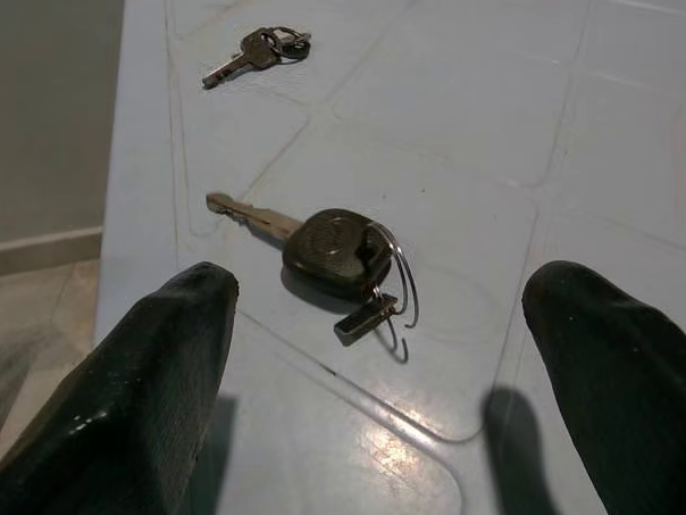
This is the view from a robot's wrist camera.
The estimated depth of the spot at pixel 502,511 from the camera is 10.8 centimetres.
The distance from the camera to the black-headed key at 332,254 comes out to 14.3 centimetres.
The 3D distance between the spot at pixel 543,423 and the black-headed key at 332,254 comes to 7.5 centimetres.
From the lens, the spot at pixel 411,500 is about 10.9 centimetres away.
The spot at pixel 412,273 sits 15.3 centimetres from the camera.
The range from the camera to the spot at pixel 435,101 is 22.3 centimetres.
